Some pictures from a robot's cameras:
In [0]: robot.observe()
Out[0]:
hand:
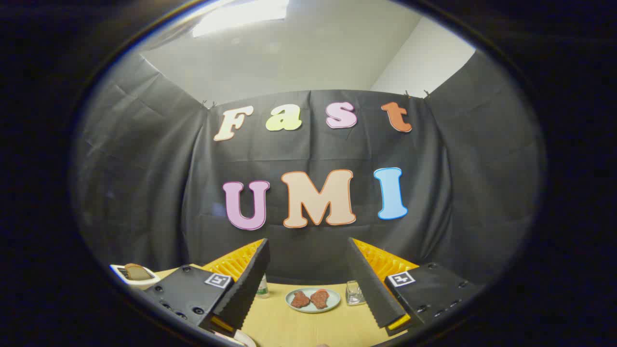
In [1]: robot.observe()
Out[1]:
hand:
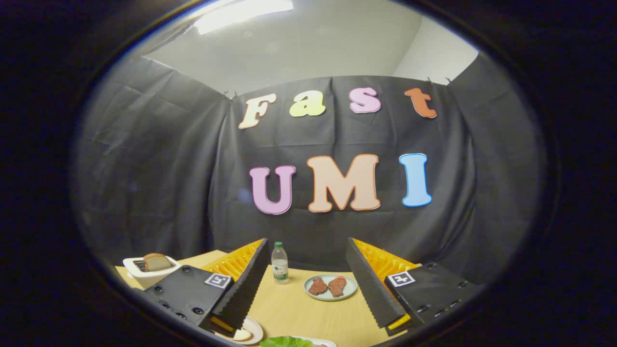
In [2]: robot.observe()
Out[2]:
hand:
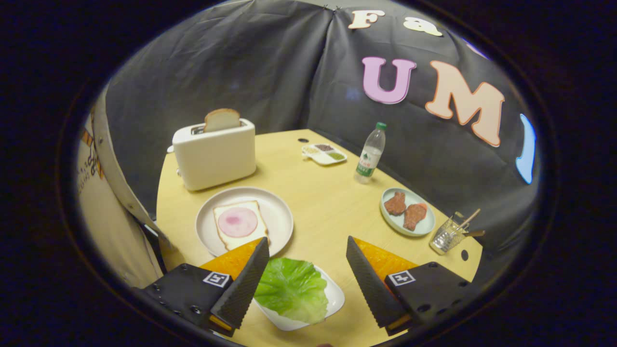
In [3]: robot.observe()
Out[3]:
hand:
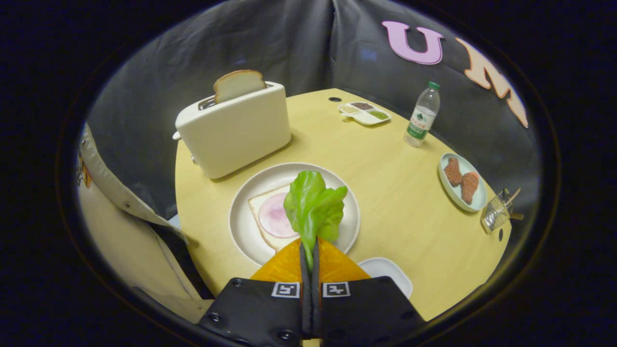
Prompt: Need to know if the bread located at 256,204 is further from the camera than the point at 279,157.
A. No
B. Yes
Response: A

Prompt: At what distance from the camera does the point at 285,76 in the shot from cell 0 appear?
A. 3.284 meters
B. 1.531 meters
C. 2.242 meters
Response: B

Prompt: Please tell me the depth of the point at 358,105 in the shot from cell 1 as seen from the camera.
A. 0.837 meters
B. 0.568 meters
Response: A

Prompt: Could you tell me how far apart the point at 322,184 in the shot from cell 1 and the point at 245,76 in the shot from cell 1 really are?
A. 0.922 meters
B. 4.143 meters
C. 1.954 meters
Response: C

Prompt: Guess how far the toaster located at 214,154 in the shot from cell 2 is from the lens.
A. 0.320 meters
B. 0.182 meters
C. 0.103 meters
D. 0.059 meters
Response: A

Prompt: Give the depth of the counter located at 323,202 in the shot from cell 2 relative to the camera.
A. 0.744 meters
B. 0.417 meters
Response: B

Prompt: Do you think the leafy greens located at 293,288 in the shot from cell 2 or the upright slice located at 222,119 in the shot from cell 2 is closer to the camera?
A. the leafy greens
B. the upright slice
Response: A

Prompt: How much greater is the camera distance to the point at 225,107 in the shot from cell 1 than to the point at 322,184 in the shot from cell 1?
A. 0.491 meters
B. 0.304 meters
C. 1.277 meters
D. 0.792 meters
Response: B

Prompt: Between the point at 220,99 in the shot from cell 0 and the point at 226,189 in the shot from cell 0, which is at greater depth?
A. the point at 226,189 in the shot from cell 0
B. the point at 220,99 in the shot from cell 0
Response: B

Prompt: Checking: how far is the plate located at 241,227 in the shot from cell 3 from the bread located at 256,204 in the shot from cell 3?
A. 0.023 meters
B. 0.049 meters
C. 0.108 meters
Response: B

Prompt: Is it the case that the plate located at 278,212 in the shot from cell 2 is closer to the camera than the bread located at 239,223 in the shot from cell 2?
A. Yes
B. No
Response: B

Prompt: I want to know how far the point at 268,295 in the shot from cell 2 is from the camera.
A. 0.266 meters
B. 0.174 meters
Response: B

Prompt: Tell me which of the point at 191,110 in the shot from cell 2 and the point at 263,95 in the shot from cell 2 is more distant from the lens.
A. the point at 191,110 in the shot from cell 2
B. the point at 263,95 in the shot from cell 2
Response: B

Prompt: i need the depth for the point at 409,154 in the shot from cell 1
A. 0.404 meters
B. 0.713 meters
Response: B

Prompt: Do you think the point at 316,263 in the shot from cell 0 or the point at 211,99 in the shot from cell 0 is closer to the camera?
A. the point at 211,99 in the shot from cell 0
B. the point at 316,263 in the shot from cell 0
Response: B

